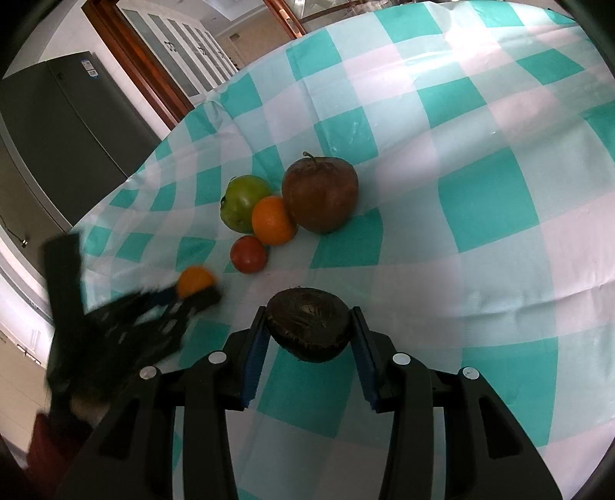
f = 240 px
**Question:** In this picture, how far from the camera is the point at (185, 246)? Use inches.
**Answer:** approximately 11.9 inches

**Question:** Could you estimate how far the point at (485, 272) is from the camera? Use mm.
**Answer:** approximately 100 millimeters

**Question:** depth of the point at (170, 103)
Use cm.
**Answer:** approximately 84.6 centimeters

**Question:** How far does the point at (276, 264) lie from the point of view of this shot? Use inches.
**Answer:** approximately 8.1 inches

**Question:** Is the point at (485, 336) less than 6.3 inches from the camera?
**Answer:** yes

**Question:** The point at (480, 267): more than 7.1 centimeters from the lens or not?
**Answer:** yes

